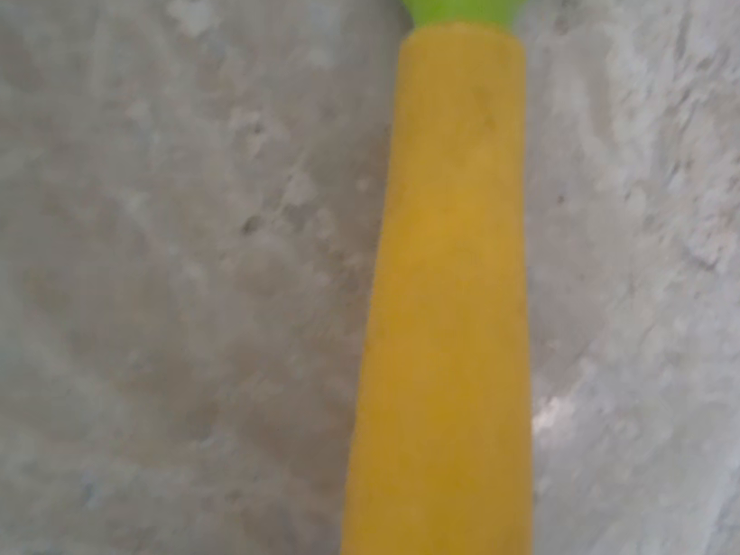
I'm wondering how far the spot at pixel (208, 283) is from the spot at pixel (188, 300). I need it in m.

0.003 meters

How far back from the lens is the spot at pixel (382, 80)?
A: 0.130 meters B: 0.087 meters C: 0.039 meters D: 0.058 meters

B

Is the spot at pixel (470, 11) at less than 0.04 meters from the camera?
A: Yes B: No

B

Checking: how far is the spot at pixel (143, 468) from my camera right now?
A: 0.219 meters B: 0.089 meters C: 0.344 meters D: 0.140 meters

B

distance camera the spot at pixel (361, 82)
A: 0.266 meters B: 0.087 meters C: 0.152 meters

B

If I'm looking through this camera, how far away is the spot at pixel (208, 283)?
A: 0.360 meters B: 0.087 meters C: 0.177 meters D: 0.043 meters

B

